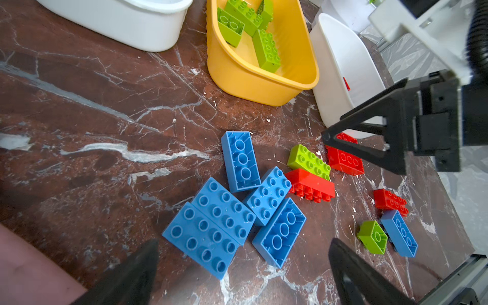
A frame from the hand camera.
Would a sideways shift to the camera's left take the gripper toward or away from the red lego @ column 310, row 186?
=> Away from
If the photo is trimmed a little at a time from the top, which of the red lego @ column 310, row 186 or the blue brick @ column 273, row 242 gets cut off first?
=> The red lego
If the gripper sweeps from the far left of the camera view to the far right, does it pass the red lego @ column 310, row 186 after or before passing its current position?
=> After
